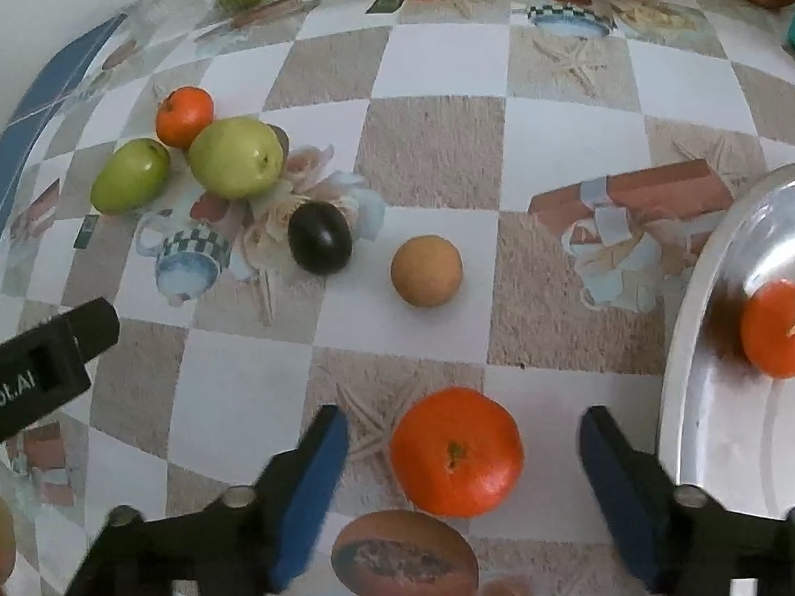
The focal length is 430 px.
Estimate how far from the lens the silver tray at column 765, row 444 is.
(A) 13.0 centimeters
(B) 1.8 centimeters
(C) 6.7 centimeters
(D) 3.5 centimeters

A

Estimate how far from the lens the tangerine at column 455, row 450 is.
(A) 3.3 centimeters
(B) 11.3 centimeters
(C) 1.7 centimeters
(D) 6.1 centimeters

B

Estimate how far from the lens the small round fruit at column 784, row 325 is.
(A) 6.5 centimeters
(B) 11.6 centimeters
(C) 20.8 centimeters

B

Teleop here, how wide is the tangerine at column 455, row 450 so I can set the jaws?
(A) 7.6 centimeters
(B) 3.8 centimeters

B

